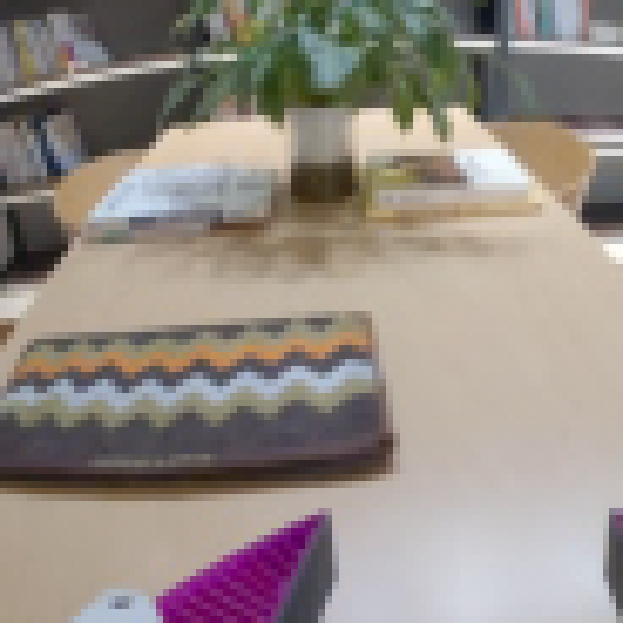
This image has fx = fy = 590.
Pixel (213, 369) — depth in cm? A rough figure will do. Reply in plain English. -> Depth: 49 centimetres.
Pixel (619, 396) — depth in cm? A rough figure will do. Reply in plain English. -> Depth: 43 centimetres.
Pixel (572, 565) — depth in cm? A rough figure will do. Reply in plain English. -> Depth: 31 centimetres.
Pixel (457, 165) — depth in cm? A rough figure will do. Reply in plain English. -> Depth: 80 centimetres.
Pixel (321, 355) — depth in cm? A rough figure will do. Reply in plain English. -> Depth: 49 centimetres.
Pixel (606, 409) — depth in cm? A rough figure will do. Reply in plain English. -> Depth: 42 centimetres.
